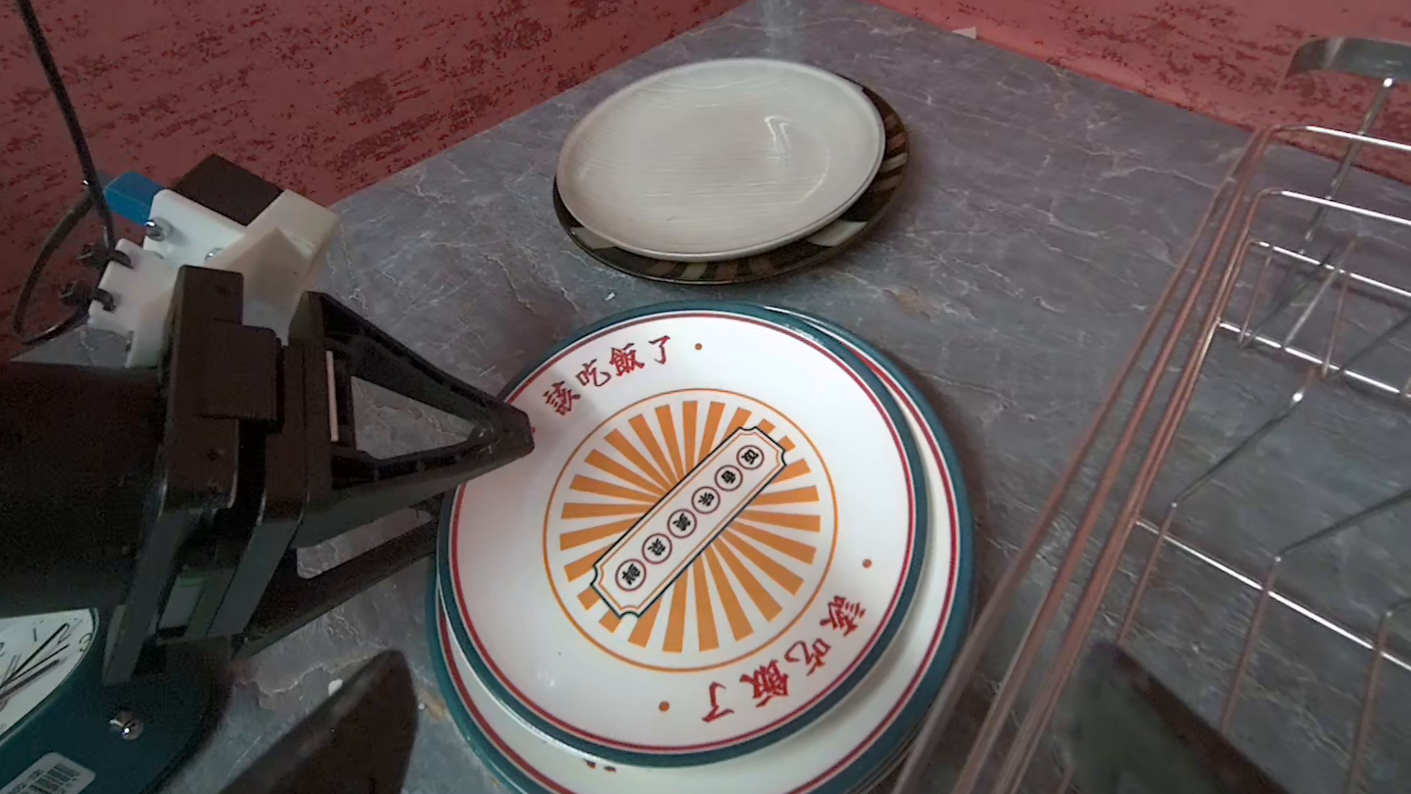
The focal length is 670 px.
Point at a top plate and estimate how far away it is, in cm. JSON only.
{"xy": [715, 160], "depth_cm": 44.2}
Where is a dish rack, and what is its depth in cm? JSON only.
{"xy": [1375, 510], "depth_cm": 25.5}
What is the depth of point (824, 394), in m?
0.291
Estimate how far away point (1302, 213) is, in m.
0.368
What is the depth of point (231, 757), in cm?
24.8
